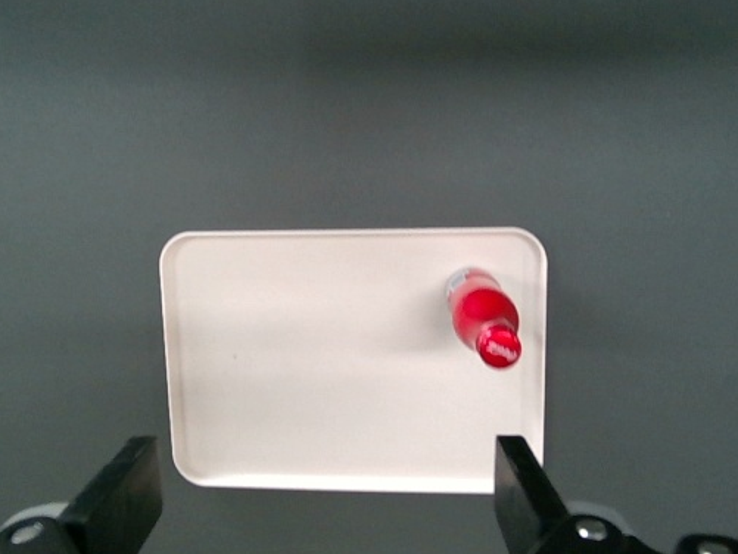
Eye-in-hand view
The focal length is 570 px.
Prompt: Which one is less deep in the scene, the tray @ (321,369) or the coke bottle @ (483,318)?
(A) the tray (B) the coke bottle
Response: (B) the coke bottle

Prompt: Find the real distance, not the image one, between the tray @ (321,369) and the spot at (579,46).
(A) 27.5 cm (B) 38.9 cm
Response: (B) 38.9 cm

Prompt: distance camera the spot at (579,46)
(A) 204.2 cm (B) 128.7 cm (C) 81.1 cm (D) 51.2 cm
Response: (D) 51.2 cm

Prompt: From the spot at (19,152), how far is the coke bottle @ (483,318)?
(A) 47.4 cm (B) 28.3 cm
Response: (A) 47.4 cm

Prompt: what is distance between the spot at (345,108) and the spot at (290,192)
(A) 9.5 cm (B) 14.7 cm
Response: (A) 9.5 cm

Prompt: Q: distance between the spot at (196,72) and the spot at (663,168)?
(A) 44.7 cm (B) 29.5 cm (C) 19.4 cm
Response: (A) 44.7 cm

